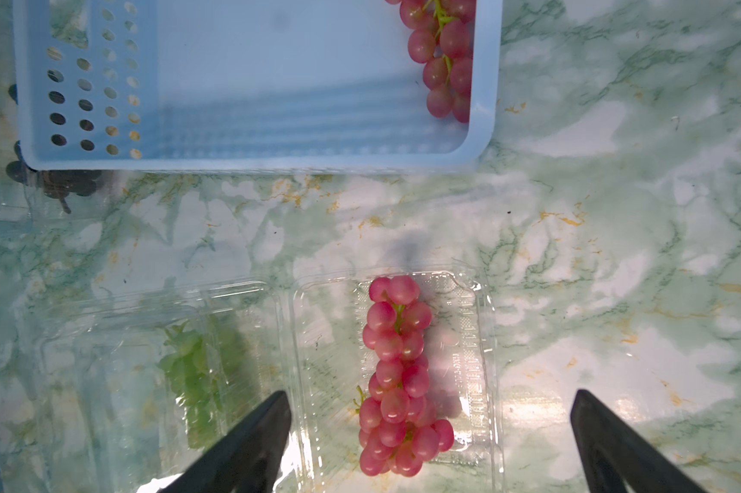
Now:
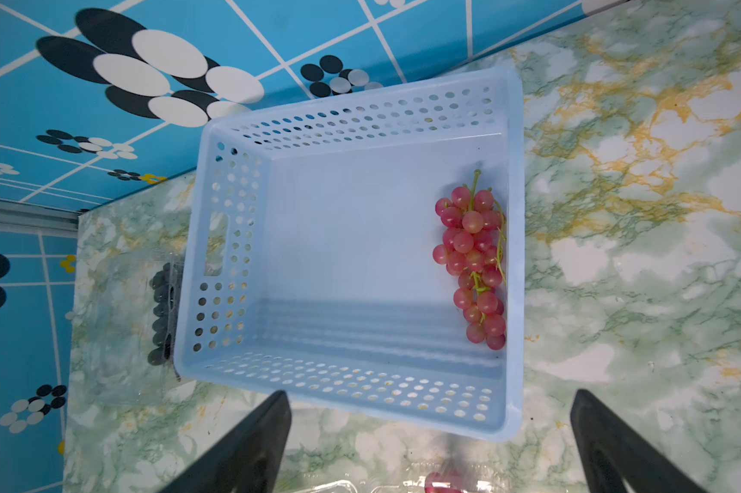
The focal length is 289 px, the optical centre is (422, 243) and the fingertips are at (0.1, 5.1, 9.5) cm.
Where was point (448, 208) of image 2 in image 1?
out of view
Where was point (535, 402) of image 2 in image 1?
[515, 192]
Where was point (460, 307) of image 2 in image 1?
[418, 61]
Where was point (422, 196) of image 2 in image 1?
out of view
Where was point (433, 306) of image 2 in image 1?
[386, 80]
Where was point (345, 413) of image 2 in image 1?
[279, 236]
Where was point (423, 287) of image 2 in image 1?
[373, 54]
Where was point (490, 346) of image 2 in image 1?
[458, 117]
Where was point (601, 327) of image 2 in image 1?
[611, 78]
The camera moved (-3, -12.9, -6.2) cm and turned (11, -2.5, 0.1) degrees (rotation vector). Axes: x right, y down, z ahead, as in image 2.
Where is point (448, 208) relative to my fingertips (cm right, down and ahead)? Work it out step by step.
In image 1: out of view, so can't triangulate
Depth by eye ≈ 27.2 cm
Right of the camera ≈ 2.5 cm
Down from the camera ≈ -3.0 cm
From the fingertips = (right, down, depth) - fingertips = (2.5, -3.0, 27.2) - (0.1, 5.1, 9.5) = (2.4, -8.1, 17.7) cm
Is that point where the fingertips would close? no
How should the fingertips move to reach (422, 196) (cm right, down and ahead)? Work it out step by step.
In image 1: out of view, so can't triangulate
Depth by eye ≈ 31.3 cm
Right of the camera ≈ 0.0 cm
Down from the camera ≈ -4.8 cm
From the fingertips = (right, down, depth) - fingertips = (0.0, -4.8, 31.3) - (0.1, 5.1, 9.5) = (-0.1, -9.9, 21.8) cm
Is that point where the fingertips would close? no
